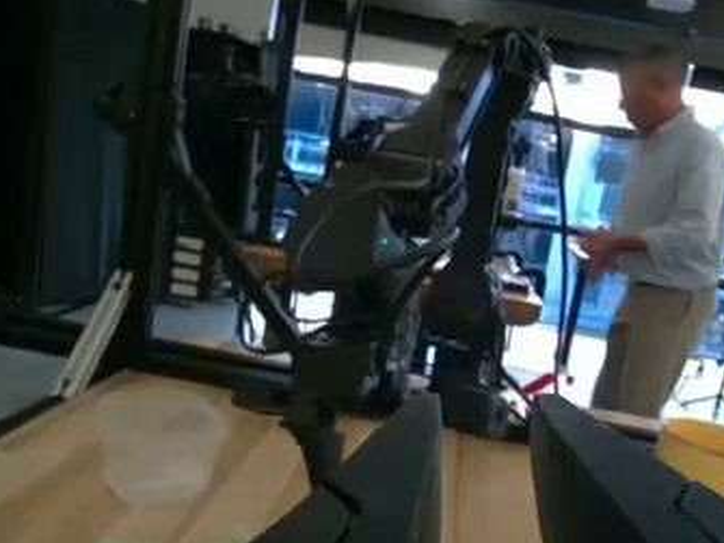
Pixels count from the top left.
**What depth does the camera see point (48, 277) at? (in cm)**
about 309.4cm

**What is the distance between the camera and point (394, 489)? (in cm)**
about 7.1cm

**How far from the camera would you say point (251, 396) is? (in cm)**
about 50.7cm

